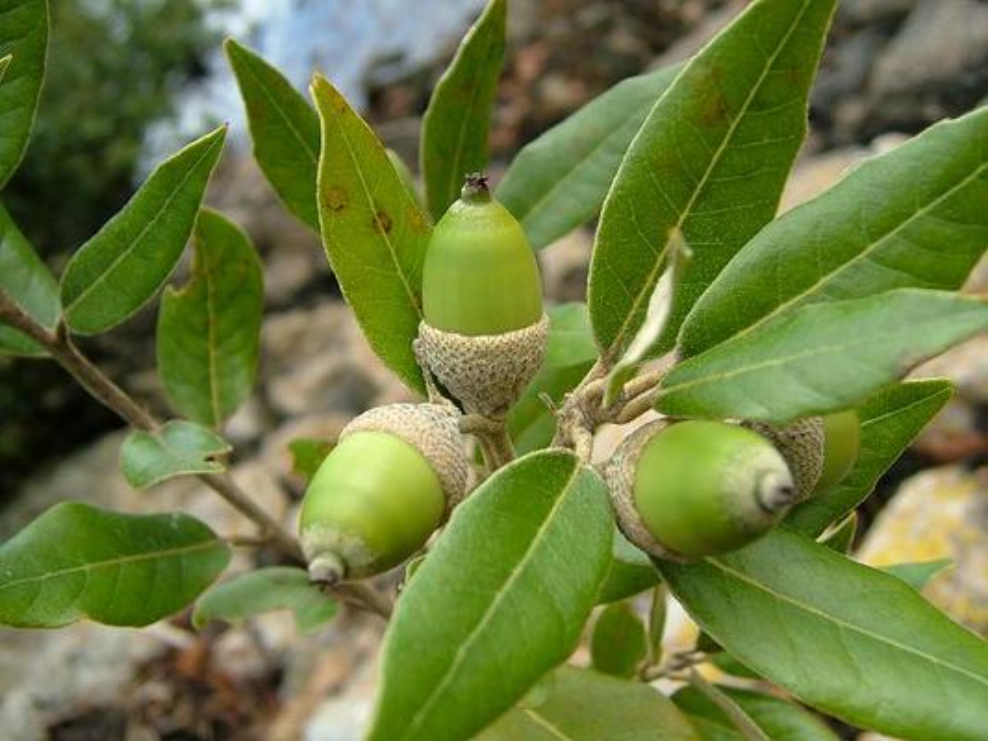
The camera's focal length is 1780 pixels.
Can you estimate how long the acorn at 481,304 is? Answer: 2.5cm
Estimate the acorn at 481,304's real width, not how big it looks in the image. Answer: 1.2cm
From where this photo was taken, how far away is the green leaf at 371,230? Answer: 19.3cm
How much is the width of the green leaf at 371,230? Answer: 1.2cm
